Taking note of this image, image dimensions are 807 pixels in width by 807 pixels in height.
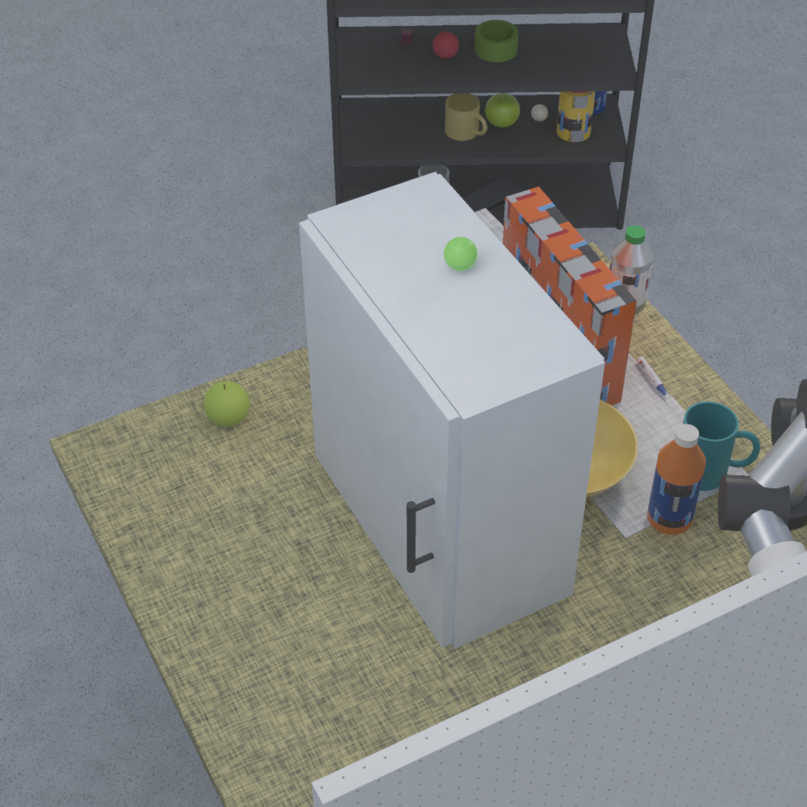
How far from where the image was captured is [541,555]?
1843 mm

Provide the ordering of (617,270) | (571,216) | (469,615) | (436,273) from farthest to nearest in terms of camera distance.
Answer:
(571,216), (617,270), (469,615), (436,273)

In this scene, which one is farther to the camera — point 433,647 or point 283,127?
point 283,127

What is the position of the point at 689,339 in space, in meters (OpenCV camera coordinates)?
(0.637, -0.143, 3.258)

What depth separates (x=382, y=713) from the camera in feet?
5.992

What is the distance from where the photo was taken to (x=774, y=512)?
174.7cm

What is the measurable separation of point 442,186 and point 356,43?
5.240 ft

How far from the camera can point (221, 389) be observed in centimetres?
212.4

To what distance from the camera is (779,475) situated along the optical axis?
1.755 m

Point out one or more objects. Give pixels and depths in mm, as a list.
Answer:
- ball [460, 253]: 1706 mm

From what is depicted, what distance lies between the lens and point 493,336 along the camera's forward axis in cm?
166.0

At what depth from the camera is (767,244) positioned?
3477 mm

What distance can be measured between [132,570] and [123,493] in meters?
0.138

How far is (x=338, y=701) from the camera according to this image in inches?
72.38

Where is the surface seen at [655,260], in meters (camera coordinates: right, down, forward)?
(0.593, -0.337, 3.440)

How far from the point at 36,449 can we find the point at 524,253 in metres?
1.305

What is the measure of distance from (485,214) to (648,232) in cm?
112.0

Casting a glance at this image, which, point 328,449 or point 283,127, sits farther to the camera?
point 283,127
